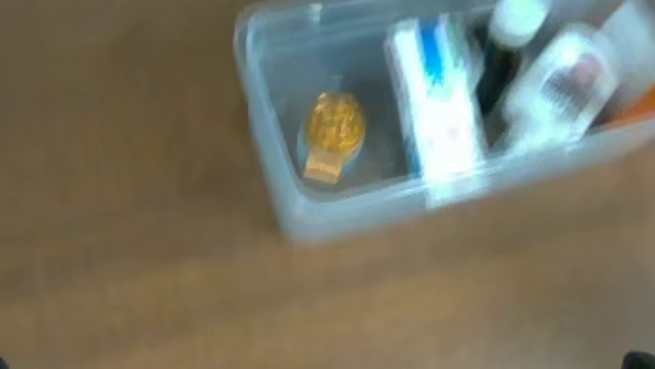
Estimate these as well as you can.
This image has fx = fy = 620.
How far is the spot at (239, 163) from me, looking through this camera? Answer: 43.4 cm
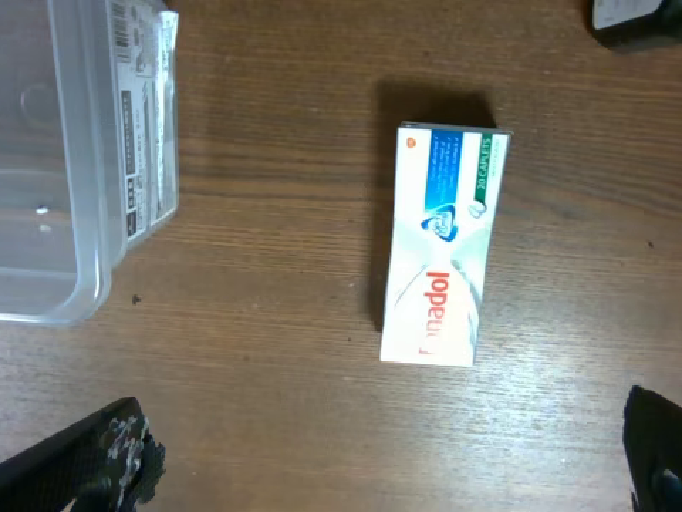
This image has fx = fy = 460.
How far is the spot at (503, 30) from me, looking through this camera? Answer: 21.4 cm
